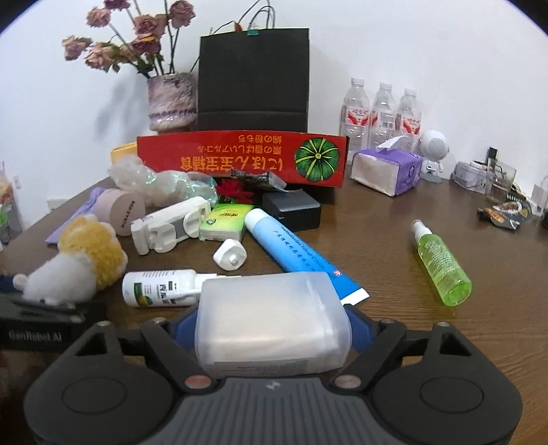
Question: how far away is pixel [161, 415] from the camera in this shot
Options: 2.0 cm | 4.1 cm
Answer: 4.1 cm

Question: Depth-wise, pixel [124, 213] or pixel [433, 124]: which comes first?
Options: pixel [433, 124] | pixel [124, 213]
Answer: pixel [124, 213]

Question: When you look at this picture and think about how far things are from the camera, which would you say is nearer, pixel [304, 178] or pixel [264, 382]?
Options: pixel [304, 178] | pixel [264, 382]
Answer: pixel [264, 382]

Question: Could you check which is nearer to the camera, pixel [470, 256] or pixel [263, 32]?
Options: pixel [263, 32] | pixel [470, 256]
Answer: pixel [470, 256]

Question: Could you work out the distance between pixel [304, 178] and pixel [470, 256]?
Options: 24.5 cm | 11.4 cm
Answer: 24.5 cm

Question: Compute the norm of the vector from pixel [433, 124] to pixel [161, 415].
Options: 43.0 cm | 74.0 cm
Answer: 74.0 cm

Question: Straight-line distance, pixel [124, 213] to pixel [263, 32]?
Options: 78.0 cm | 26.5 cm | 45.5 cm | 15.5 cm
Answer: 45.5 cm

